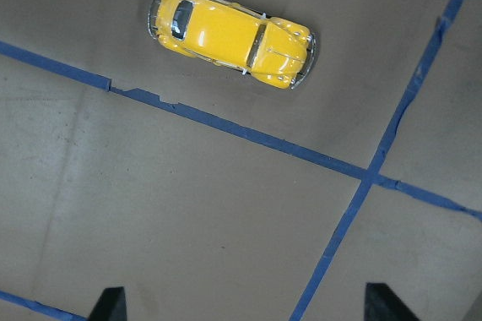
How much should the hand move in the plane at right angles to the fingers to point right at the yellow beetle car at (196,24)?
Left by 2.4 centimeters, up by 13.3 centimeters

Where along the depth axis is the yellow beetle car, counting from the camera?
27.0 centimeters

